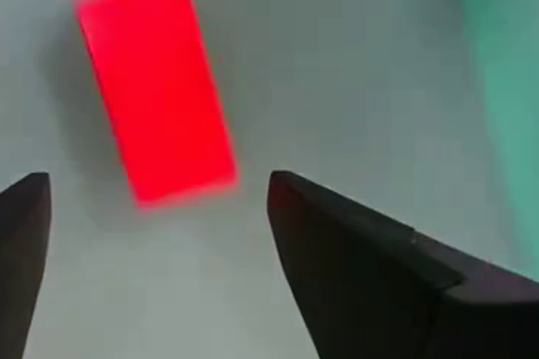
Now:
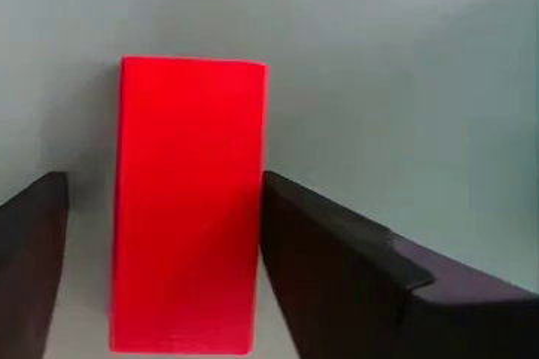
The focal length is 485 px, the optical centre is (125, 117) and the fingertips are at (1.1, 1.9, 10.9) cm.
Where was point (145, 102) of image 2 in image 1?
[108, 50]
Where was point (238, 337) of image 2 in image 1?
[232, 172]
